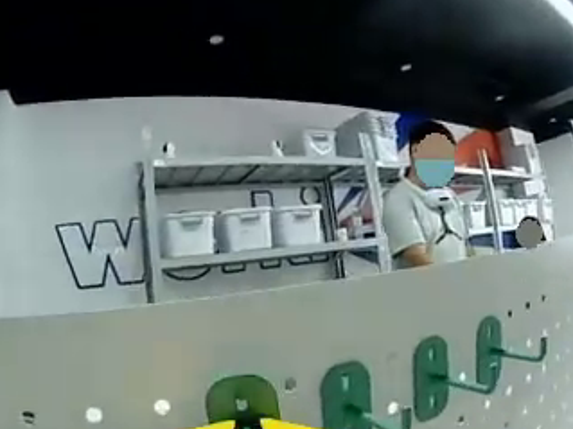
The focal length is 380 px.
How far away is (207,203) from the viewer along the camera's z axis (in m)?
2.721

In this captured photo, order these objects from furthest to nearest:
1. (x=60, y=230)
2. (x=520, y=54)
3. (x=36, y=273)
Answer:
(x=520, y=54)
(x=60, y=230)
(x=36, y=273)

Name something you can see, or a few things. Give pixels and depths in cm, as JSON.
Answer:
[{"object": "white back wall", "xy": [24, 227], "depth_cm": 215.6}, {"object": "grey metal shelving rack", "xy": [257, 175], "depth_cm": 269.8}]

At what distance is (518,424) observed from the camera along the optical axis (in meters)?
0.200

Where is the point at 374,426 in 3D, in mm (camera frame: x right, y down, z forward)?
(43, 96, 152)

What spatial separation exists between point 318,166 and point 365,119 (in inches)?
22.78

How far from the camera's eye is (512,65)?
9.842ft

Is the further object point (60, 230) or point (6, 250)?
point (60, 230)

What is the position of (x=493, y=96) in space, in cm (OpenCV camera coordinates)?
(223.0, -128.3, 350.0)

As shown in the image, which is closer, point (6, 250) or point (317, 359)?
point (317, 359)

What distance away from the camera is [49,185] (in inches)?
90.16

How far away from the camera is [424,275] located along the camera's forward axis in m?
0.179

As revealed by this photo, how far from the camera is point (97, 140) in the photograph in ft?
8.224

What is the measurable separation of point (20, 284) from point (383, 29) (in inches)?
121.96

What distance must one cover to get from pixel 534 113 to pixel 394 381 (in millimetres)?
5109

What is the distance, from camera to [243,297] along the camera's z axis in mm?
140

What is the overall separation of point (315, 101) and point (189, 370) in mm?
3329

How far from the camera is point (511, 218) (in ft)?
10.943
